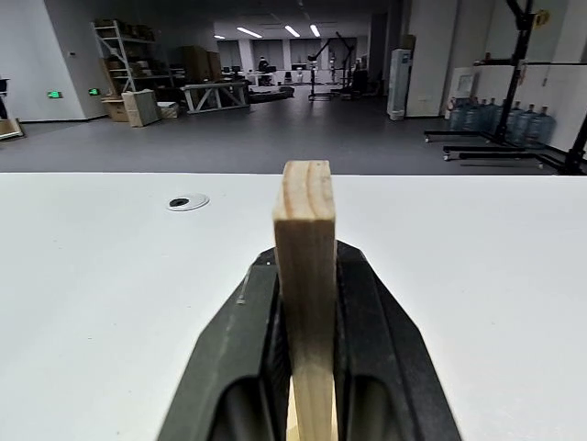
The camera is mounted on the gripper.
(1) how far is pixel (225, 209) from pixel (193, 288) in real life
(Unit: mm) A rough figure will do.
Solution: approx. 163 mm
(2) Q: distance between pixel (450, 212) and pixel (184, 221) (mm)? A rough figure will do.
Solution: approx. 348 mm
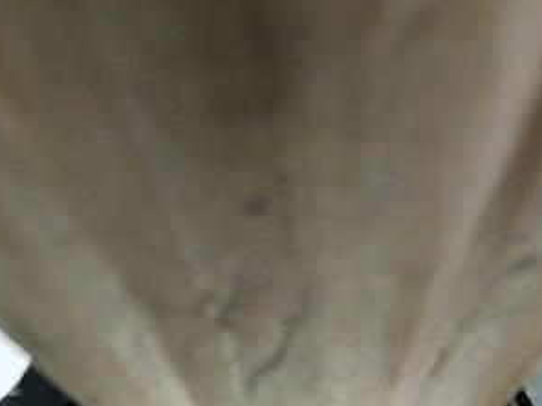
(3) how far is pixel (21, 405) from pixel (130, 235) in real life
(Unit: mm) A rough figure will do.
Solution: approx. 39 mm
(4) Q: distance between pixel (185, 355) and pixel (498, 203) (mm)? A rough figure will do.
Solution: approx. 31 mm
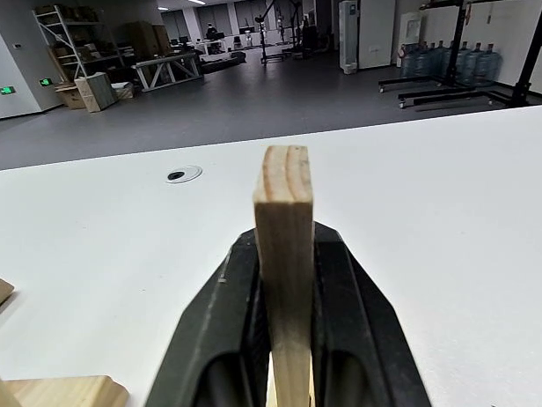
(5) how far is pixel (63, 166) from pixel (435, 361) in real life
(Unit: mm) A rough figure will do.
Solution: approx. 688 mm
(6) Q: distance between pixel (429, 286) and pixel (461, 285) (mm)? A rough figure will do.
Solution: approx. 23 mm
